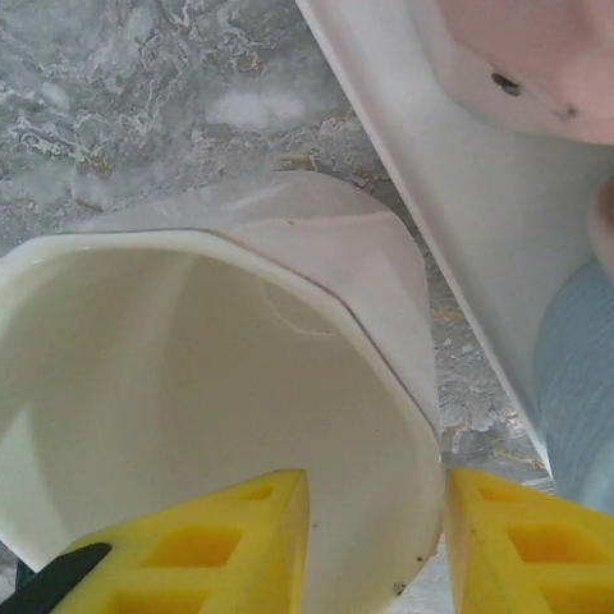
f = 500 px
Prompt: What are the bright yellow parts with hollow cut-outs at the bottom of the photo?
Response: gripper fingers

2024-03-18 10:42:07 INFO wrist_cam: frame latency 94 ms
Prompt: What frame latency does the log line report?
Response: 94 ms

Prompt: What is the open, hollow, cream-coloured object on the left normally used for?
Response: It is normally used for holding drinks.

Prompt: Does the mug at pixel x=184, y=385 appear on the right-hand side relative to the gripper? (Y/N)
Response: N.

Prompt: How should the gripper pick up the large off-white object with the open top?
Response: grip its rim gently

